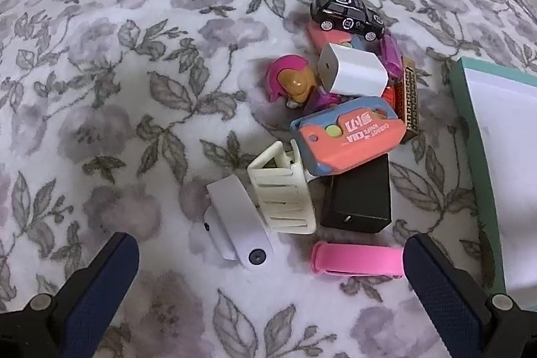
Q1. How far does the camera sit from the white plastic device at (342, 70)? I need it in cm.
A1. 20.8 centimetres

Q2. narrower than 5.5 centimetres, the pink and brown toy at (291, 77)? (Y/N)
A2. Y

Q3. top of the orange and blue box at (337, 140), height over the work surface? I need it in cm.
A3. 4.8 centimetres

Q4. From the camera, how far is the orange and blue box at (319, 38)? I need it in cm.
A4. 27.0 centimetres

